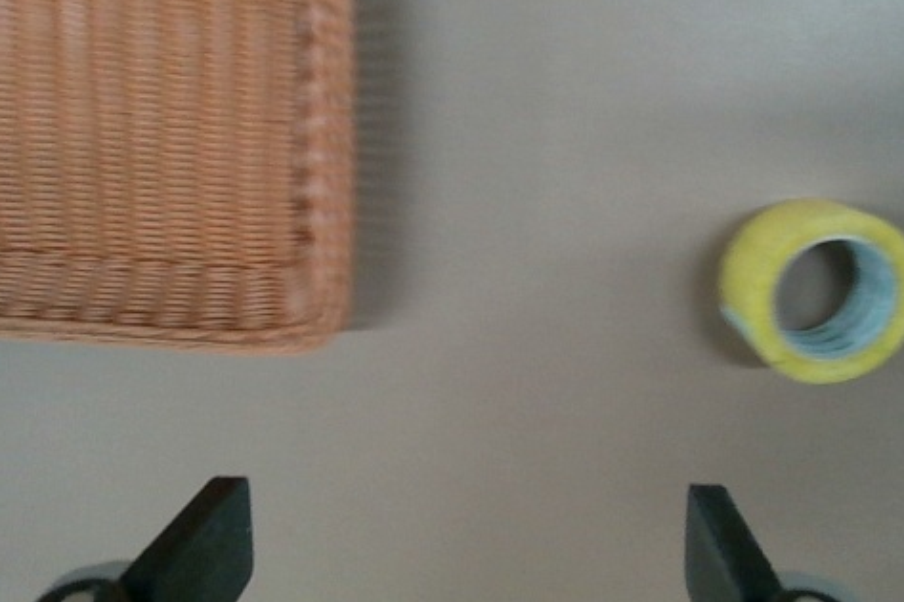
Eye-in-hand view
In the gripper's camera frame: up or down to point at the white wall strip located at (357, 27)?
I'd need a view that shows the white wall strip, and this one doesn't.
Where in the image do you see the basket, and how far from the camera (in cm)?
(109, 111), 45.0 centimeters
